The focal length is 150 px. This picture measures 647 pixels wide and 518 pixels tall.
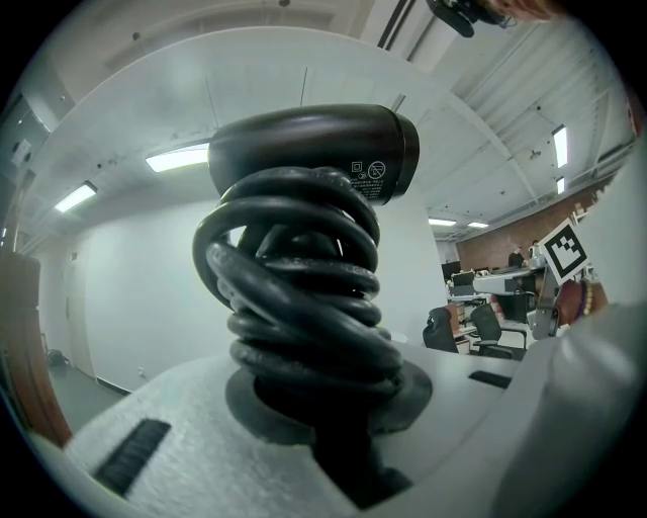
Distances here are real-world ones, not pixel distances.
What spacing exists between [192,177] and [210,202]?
52.3 cm

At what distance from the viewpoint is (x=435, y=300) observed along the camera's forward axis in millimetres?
1661

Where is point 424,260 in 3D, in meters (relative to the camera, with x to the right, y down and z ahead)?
(1.293, 0.033, 1.753)

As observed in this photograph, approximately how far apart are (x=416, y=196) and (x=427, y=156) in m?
0.612

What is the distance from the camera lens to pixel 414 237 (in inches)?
70.97

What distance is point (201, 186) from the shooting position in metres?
1.346

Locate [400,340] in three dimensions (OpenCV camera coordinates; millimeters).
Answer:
(536, 574, 916)

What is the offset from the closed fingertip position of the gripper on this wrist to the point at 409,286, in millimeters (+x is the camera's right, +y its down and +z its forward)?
(990, 281, 1498)

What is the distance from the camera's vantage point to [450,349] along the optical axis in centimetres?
105.4

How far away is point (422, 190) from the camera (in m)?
2.347

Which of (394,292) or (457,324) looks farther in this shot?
(457,324)

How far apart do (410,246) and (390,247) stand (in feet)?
1.075

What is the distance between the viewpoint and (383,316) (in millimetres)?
1456

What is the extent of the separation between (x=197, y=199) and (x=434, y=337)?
2.671 m

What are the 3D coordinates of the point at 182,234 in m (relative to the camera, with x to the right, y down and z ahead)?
(-1.413, -0.239, 1.195)

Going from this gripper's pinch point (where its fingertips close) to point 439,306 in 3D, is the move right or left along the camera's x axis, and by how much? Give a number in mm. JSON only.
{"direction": "right", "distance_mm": 1504}

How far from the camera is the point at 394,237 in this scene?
1716 mm

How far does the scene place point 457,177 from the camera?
192.1cm

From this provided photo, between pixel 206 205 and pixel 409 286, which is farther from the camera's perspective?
pixel 409 286

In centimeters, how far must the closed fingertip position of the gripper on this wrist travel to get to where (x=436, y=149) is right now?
242.7

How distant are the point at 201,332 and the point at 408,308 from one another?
2100 millimetres

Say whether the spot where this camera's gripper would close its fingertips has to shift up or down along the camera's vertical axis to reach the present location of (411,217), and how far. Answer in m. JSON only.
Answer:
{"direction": "up", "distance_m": 0.615}

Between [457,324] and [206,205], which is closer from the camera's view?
[206,205]

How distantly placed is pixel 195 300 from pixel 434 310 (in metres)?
2.139

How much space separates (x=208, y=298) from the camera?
1139 millimetres
